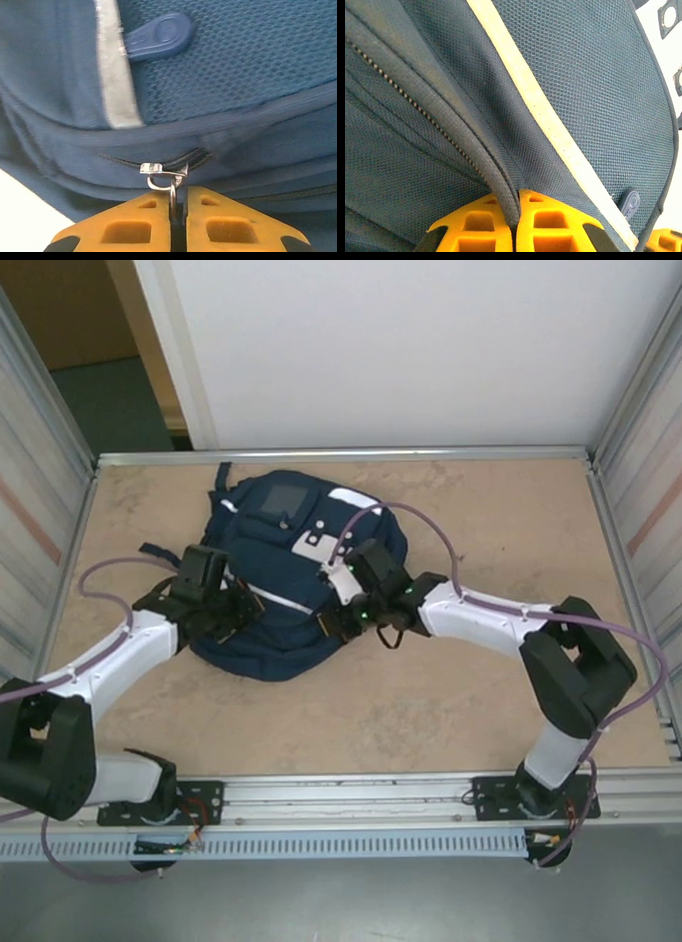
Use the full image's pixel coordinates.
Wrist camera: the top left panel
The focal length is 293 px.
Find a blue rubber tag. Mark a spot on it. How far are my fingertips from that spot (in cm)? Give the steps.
Where the fingertips would meet: at (180, 202), depth ≈ 9.4 cm
Blue rubber tag: at (158, 36), depth ≈ 8.8 cm
Forward = object depth − fingertip depth = 8.8 − 9.4 = -0.6 cm
Right of the fingertips ≈ -0.7 cm
Down from the fingertips ≈ -5.2 cm
Total distance = √(forward² + right² + down²) = √((-0.6)² + (-0.7)² + (-5.2)²) = 5.3 cm
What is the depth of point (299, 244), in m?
0.06
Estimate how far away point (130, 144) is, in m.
0.09
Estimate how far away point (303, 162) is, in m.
0.09
